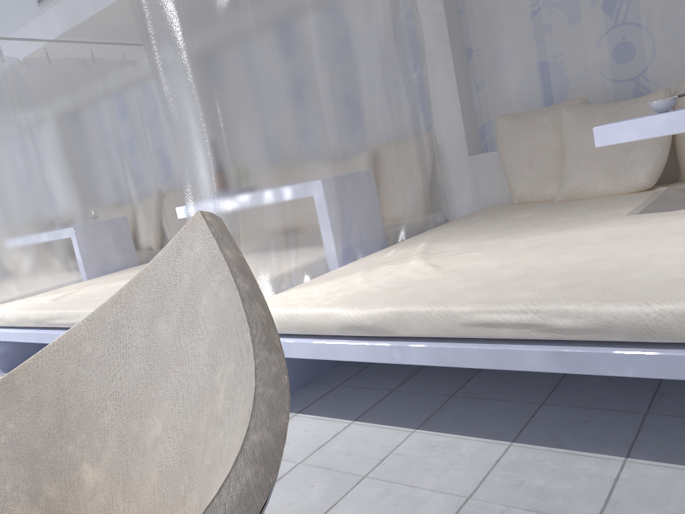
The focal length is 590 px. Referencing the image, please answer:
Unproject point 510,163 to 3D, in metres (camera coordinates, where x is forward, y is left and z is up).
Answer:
(3.23, -0.91, 0.51)

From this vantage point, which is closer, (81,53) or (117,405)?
(117,405)

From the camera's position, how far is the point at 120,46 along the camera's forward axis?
448cm

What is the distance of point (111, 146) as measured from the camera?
165 inches

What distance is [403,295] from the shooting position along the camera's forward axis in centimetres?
166

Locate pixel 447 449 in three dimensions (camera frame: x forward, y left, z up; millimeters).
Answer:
(1580, -281, -512)

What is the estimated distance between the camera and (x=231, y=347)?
0.83 metres

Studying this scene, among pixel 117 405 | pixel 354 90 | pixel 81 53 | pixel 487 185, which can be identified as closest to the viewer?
pixel 117 405

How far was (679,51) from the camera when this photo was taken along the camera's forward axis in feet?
9.57

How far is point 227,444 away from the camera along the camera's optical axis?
2.39 ft

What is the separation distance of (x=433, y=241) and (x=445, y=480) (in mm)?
1202

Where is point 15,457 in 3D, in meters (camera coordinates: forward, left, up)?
(1.06, 0.59, -0.36)

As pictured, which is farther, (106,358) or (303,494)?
(303,494)

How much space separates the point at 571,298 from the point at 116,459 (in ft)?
3.21

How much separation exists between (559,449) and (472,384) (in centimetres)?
51

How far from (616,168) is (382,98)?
1.17m

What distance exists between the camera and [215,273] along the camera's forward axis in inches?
37.2

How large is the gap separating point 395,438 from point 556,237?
895 mm

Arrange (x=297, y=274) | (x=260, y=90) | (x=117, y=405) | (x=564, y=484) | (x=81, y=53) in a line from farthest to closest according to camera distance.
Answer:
(x=81, y=53) > (x=297, y=274) > (x=260, y=90) > (x=564, y=484) > (x=117, y=405)

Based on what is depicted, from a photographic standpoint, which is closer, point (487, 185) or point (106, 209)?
point (487, 185)

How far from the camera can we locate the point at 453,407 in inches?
71.7

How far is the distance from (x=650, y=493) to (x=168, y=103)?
1.78 metres

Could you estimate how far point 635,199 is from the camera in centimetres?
255
